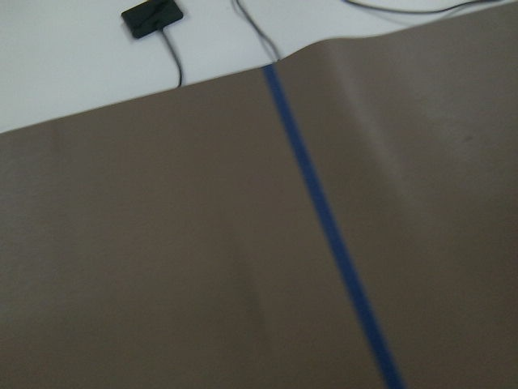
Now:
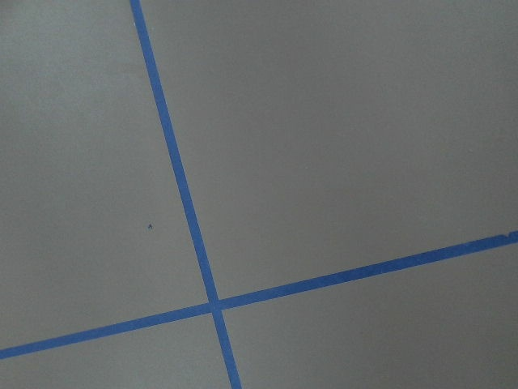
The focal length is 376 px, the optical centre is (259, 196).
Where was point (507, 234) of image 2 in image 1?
out of view
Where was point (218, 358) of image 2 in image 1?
out of view
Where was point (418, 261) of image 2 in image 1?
out of view
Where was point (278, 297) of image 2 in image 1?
out of view
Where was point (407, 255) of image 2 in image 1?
out of view
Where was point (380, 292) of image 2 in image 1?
out of view
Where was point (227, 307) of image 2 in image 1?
out of view
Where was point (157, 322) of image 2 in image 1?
out of view
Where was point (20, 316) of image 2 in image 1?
out of view
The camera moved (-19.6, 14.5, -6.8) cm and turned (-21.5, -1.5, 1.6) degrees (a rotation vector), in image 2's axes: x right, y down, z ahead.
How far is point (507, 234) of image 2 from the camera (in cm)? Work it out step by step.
Same point in image 1: out of view, so can't triangulate
Estimated depth ≈ 32.2 cm
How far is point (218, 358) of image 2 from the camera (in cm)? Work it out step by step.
Same point in image 1: out of view, so can't triangulate
Estimated depth ≈ 36.6 cm
